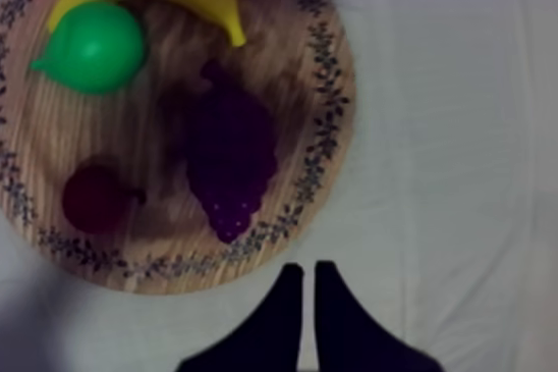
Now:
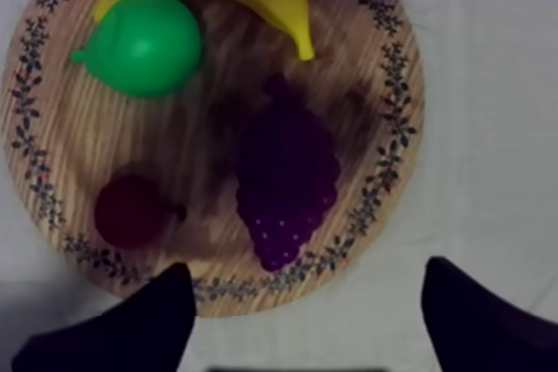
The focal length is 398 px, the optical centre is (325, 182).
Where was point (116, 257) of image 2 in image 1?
[86, 245]
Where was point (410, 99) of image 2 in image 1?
[341, 72]
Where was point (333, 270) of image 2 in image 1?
[287, 238]
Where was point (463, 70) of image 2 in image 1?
[391, 41]
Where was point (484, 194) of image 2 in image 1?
[424, 155]
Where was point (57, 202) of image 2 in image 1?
[29, 199]
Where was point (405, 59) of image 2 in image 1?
[332, 36]
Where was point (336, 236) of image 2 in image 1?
[286, 205]
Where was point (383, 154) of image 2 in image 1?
[320, 124]
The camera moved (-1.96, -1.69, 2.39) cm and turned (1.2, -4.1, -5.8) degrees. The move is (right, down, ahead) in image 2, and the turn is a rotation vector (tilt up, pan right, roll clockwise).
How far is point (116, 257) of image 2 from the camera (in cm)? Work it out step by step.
Match in image 1: (86, 245)
Lens distortion: too large to triangulate
Depth by eye ≈ 24.9 cm
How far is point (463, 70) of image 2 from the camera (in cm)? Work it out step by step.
Match in image 1: (391, 41)
Lens distortion: too large to triangulate
Depth by eye ≈ 29.3 cm
